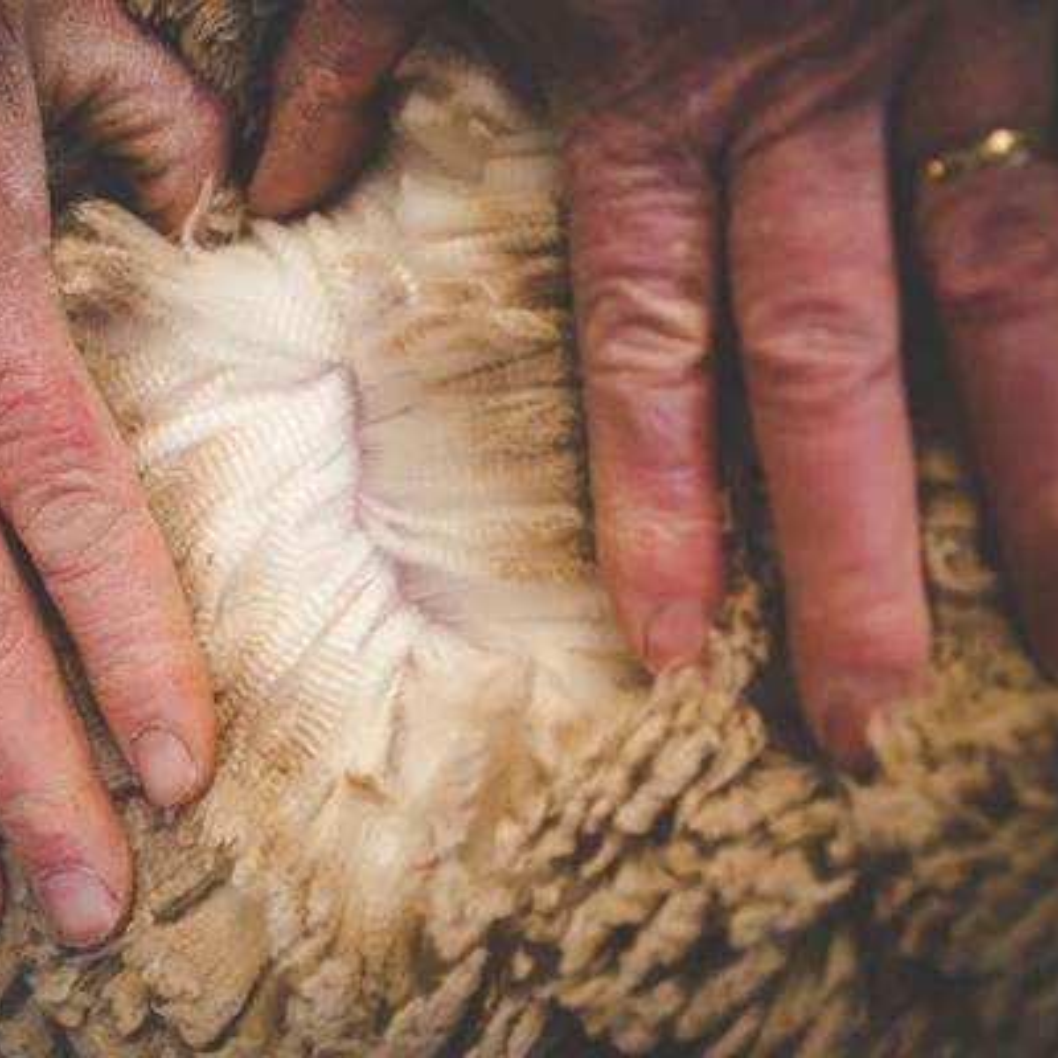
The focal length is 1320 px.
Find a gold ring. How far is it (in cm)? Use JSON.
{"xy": [990, 154], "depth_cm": 20.6}
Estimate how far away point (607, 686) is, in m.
0.256
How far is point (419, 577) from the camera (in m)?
0.278
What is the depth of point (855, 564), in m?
0.216
